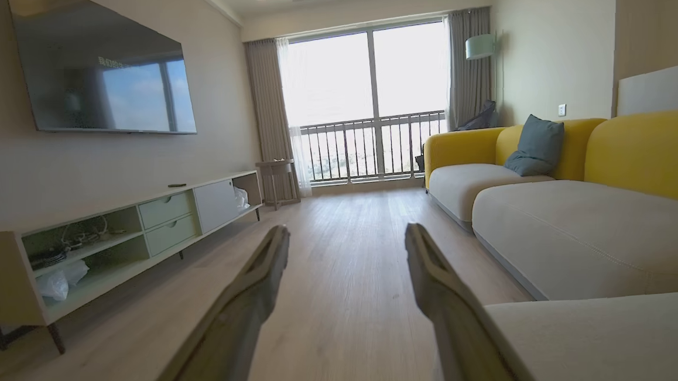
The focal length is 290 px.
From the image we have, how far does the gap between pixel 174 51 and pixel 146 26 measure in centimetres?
22.4

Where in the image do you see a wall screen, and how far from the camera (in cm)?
(99, 69), 156.0 cm

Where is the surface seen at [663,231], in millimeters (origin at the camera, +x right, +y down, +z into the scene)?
(815, 104, 680)

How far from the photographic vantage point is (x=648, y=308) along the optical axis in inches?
16.44

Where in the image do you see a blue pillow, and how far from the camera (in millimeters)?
(534, 144), 1610 millimeters

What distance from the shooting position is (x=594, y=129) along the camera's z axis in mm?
1360

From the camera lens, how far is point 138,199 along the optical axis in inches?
55.59

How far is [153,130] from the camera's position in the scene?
6.219 ft

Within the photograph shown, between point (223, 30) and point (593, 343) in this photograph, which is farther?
point (223, 30)

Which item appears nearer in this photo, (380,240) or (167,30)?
(380,240)

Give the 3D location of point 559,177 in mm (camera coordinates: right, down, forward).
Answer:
(1159, -70, 1484)

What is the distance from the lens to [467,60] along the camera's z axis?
10.185 feet

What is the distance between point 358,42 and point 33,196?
326.2cm

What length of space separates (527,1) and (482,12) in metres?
0.855

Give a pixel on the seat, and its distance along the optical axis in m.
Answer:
[608, 344], 0.363 m

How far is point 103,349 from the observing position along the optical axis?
107.3 cm

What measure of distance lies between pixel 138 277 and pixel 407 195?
2.266 metres

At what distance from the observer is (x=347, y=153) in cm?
362.5

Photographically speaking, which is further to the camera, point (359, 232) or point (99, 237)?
point (359, 232)

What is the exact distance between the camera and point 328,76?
3.554 meters
